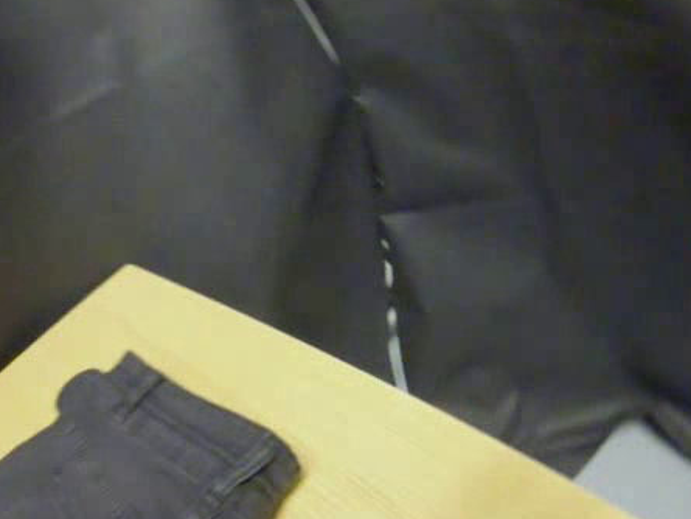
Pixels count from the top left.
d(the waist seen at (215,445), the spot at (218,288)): 31.1 cm
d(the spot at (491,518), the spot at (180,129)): 43.3 cm
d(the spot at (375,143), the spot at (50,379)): 54.0 cm
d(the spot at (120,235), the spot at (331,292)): 30.7 cm
